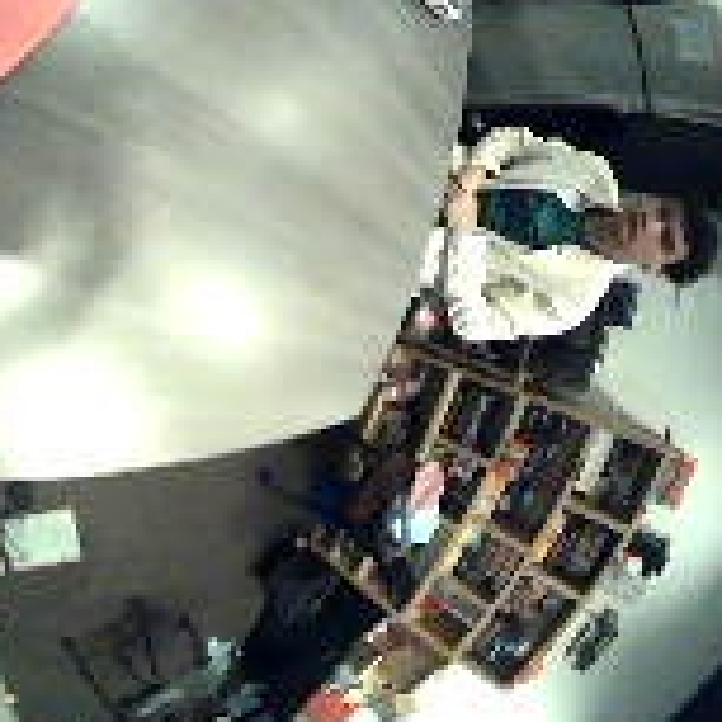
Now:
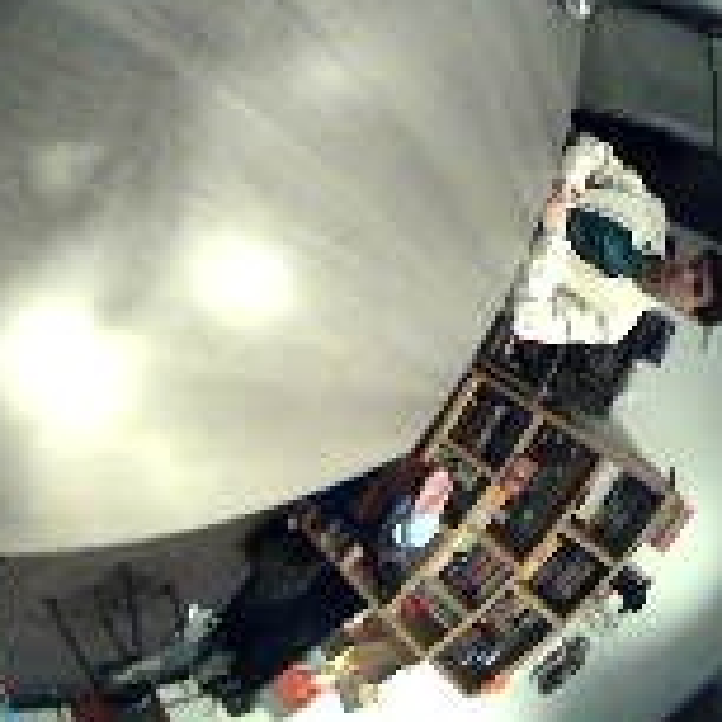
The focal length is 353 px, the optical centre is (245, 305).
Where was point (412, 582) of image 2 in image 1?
[428, 583]
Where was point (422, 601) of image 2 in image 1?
[441, 601]
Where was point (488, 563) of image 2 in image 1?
[498, 552]
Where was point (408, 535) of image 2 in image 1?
[408, 530]
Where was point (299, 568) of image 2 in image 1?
[312, 584]
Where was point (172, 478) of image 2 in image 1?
[134, 414]
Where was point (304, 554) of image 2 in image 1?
[315, 570]
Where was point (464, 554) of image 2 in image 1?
[473, 546]
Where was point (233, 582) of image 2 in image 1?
[250, 612]
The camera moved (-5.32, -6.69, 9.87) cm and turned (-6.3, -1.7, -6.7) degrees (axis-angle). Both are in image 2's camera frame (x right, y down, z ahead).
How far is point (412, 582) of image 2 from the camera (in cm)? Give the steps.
In image 1: (428, 583)
Lens distortion: too large to triangulate
Estimated depth ≈ 152.7 cm
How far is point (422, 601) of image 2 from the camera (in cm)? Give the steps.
In image 1: (441, 601)
Lens distortion: too large to triangulate
Estimated depth ≈ 151.6 cm
